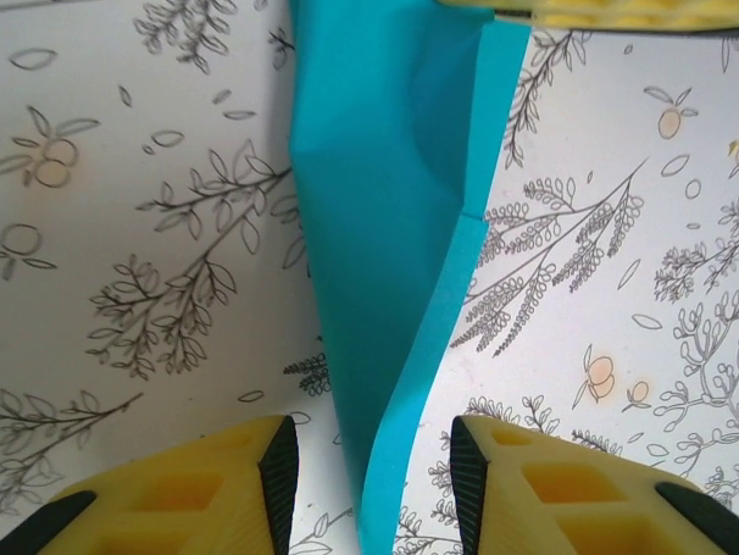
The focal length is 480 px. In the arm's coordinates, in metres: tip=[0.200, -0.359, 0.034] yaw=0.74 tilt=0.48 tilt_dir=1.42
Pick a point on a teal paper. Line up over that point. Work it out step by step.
Teal paper: at (405, 78)
Going straight down, the gripper lands at: (363, 423)
Error right in the picture: about 0.013 m
Error up in the picture: about 0.071 m
Picture right, in the arm's axes = (cos(yaw), sin(yaw)) = (cos(0.74), sin(0.74)) = (0.738, 0.674)
Picture up, in the arm's axes = (-sin(yaw), cos(yaw)) = (-0.674, 0.738)
Move = error right * picture right + error up * picture up = 0.013 * (0.738, 0.674) + 0.071 * (-0.674, 0.738) = (-0.038, 0.061) m
New position = tip + move = (0.200, -0.359) + (-0.038, 0.061) = (0.162, -0.298) m
Length of the move = sqrt((-0.038)^2 + 0.061^2) = 0.072 m
Lined up before moving (within 0.02 m)? 0.072 >= 0.02, so no
